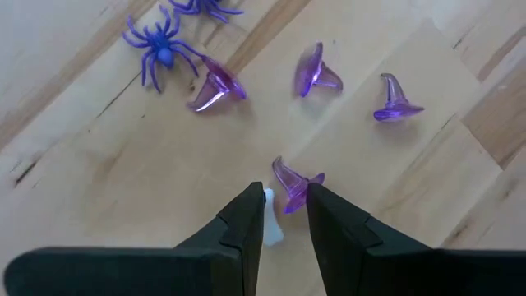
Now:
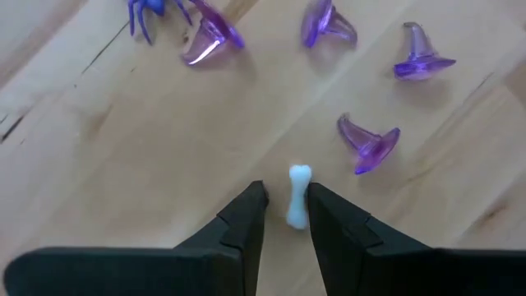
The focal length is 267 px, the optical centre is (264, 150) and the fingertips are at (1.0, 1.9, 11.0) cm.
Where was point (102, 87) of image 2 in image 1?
[114, 132]
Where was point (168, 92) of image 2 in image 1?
[176, 136]
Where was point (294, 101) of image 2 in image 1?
[289, 143]
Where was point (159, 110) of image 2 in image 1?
[167, 153]
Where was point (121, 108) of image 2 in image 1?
[131, 151]
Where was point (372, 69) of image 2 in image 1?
[355, 113]
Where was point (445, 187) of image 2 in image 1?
[418, 213]
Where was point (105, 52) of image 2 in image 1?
[118, 99]
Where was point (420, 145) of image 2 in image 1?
[396, 178]
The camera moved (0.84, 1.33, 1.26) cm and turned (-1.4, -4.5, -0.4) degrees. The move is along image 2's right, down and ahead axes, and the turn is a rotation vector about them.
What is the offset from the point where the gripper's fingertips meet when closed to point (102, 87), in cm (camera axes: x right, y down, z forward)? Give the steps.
Match in image 1: (114, 132)
Lens distortion: small
Corrected for the turn = (114, 132) rotated by (1.4, 4.5, 0.4) degrees = (140, 125)
Parallax in x = 140 - 102 = 38 px
Pixels from centre = 140 - 264 = -124 px
Depth = (focal length * move right - pixels from centre * move ahead) / parallax = (267 * 0.84 - (-124) * 1.26) / 38 = (224.28 - (-156.24)) / 38 = 380.52 / 38 = 10.0 cm
Right of the camera = (x - centre x) * depth / focal length = (102 - 264) * 10.0 / 267 = -6.1 cm
Down from the camera = (y - centre y) * depth / focal length = (87 - 150) * 10.0 / 267 = -2.4 cm
From the fingertips = (right, down, depth) - fingertips = (-6.1, -2.4, 10.0) - (1.0, 1.9, 11.0) = (-7.1, -4.3, -1.0) cm
Would closing now pinch that exact spot? no
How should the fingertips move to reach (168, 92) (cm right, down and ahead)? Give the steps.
Match in image 1: (176, 136)
Lens distortion: small
Corrected for the turn = (176, 136) rotated by (1.4, 4.5, 0.4) degrees = (199, 129)
Parallax in y = 129 - 92 = 37 px
Pixels from centre = 129 - 150 = -21 px
Depth = (focal length * move down - pixels from centre * move ahead) / parallax = (267 * 1.33 - (-21) * 1.26) / 37 = (355.11 - (-26.46)) / 37 = 381.57 / 37 = 10.3 cm
Right of the camera = (x - centre x) * depth / focal length = (168 - 264) * 10.3 / 267 = -3.7 cm
Down from the camera = (y - centre y) * depth / focal length = (92 - 150) * 10.3 / 267 = -2.2 cm
From the fingertips = (right, down, depth) - fingertips = (-3.7, -2.2, 10.3) - (1.0, 1.9, 11.0) = (-4.7, -4.1, -0.7) cm
Would closing now pinch that exact spot? no
